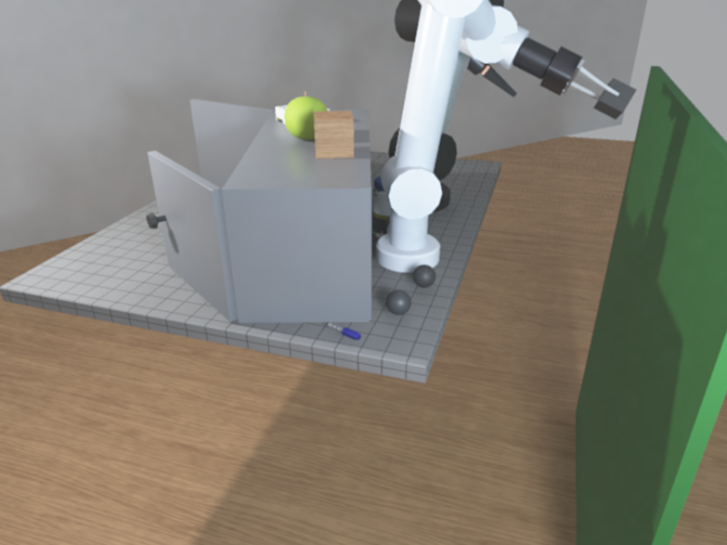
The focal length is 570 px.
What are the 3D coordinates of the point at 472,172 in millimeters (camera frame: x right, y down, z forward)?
(290, -268, 1525)

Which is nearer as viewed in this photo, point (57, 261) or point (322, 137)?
point (322, 137)

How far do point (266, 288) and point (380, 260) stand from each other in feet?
0.854

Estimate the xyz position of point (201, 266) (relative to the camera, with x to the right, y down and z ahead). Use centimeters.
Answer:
(-25.7, -1.0, 90.6)

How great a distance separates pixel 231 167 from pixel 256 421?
910mm

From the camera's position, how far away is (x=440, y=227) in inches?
47.19

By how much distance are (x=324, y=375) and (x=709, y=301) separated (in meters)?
1.544

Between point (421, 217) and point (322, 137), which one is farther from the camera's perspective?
point (421, 217)

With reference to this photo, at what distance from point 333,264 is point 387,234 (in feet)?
0.899

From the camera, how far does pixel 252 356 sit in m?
2.193

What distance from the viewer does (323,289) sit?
0.853 metres

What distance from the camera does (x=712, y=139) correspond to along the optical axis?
79.5cm

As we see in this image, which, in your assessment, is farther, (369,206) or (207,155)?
(207,155)

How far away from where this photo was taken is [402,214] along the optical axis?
3.191 ft

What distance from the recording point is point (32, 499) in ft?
5.269

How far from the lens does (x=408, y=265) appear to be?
100.8 cm

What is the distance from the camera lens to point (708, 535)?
4.883ft
